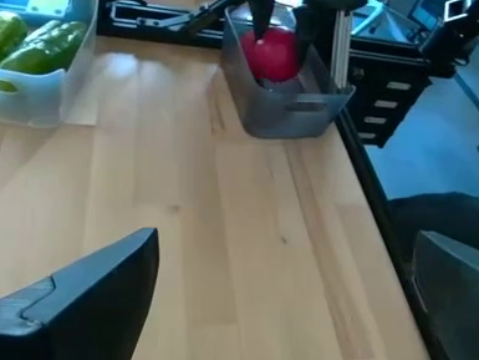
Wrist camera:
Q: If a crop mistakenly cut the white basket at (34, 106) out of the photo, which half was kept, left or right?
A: right
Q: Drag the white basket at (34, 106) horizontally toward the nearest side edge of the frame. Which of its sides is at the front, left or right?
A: left
